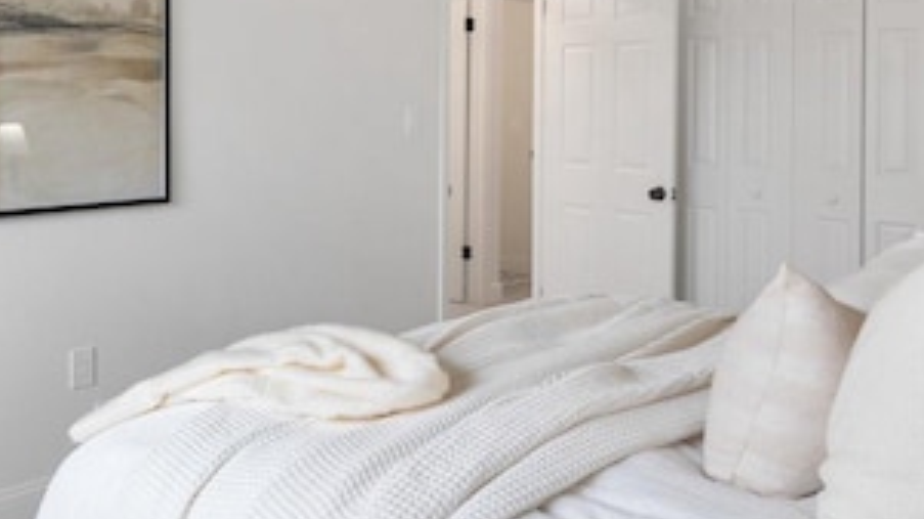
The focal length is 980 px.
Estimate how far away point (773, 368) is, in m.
1.391
